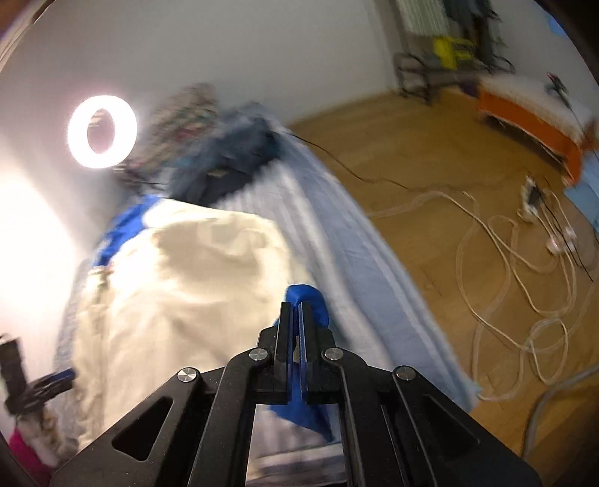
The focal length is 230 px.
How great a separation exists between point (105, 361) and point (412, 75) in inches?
98.69

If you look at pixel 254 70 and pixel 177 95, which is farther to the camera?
pixel 254 70

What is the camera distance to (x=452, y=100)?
1.12 m

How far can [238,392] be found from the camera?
0.189 ft

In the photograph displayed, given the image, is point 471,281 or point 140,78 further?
point 140,78

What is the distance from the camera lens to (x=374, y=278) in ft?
0.84

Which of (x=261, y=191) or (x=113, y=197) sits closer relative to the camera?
(x=261, y=191)

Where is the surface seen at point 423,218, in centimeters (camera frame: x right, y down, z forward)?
(48.6, -11.6, 75.3)

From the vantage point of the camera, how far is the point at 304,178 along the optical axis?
1.363 feet

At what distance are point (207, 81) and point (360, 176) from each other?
4.328ft

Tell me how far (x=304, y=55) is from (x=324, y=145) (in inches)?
34.31

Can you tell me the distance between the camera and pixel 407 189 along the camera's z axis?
0.85 m

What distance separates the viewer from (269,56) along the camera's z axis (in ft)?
4.22

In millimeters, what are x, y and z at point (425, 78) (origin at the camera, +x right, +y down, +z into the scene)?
(963, -1225, 1109)

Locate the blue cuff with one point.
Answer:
(309, 296)

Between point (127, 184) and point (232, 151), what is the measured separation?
1.27 m

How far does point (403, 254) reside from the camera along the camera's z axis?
2.291 feet

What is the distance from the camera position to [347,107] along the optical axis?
1688mm
